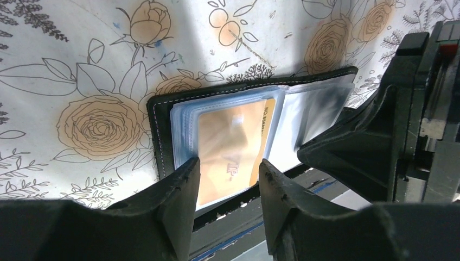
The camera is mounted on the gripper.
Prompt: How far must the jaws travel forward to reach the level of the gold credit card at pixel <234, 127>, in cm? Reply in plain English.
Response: Along where the gripper points, the separation between its tips and the gold credit card at pixel <234, 127> is 1.9 cm.

